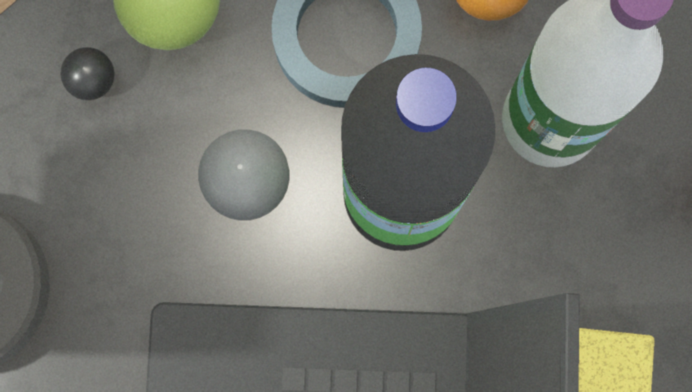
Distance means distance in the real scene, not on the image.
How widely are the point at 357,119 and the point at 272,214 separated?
0.845 ft

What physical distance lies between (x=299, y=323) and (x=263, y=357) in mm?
36

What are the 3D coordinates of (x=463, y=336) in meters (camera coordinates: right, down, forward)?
(0.086, 0.102, 0.902)

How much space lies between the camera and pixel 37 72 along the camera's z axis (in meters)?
0.946

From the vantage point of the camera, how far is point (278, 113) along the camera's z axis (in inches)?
37.03

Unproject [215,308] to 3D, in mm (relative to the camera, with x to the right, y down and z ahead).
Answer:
(-96, 82, 906)

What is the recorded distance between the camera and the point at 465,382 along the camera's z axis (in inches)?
35.31

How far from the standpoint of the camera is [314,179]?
0.933 meters

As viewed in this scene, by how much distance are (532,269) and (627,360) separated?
9.9cm

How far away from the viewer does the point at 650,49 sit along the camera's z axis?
72.1 centimetres

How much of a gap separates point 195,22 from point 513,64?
0.803 feet

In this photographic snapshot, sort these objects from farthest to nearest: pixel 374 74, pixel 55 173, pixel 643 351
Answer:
pixel 55 173, pixel 643 351, pixel 374 74

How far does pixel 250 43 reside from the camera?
94.9 centimetres

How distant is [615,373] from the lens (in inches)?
34.30

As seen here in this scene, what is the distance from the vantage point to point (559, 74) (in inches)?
29.18

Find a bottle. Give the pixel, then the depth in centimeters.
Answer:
[583,77], 72.8 centimeters

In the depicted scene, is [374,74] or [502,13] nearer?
[374,74]

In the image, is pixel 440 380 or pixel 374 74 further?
pixel 440 380
